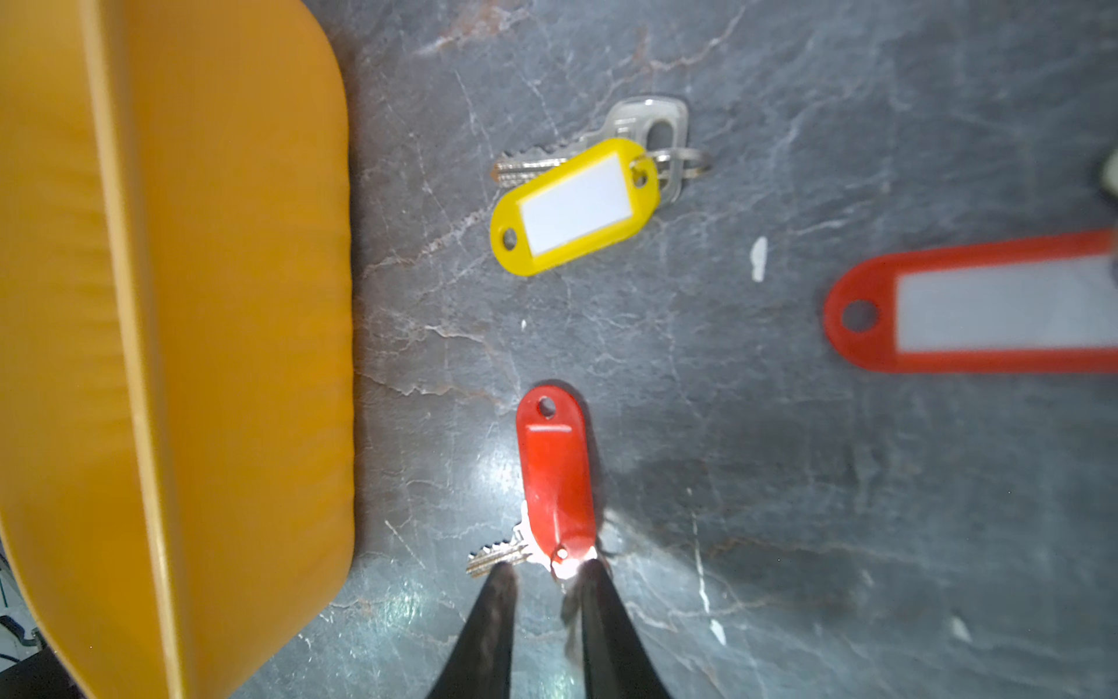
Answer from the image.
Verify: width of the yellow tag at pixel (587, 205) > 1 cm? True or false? True.
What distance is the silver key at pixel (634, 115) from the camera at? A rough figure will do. 9 cm.
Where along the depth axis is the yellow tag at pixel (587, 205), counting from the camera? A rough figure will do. 10 cm.
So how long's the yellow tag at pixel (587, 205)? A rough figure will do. 5 cm.
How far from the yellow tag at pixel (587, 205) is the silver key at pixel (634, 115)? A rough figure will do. 2 cm.
